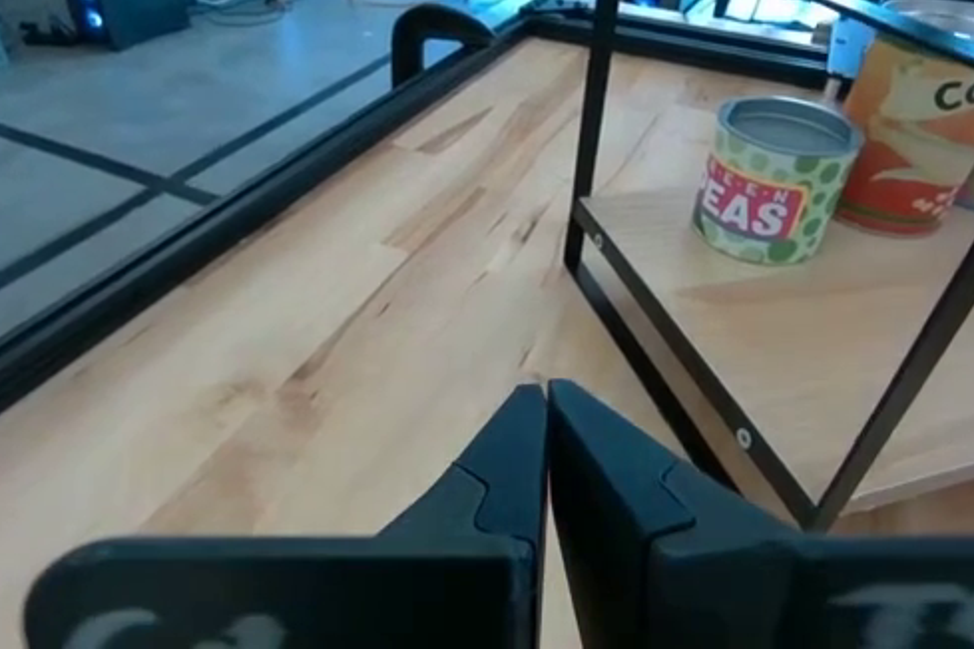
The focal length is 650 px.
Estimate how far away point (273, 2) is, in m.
3.44
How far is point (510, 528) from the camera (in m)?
0.06
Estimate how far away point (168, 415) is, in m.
0.28
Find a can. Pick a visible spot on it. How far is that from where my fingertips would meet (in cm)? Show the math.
Where the fingertips would meet: pixel (542, 409), depth ≈ 11.0 cm
Can: pixel (787, 142), depth ≈ 29.3 cm
Ahead = object depth − fingertip depth = 29.3 − 11.0 = 18.3 cm
Right of the fingertips ≈ 12.9 cm
Down from the fingertips ≈ -9.0 cm
Straight-line distance = √(ahead² + right² + down²) = √(18.3² + 12.9² + (-9.0)²) = 24.1 cm
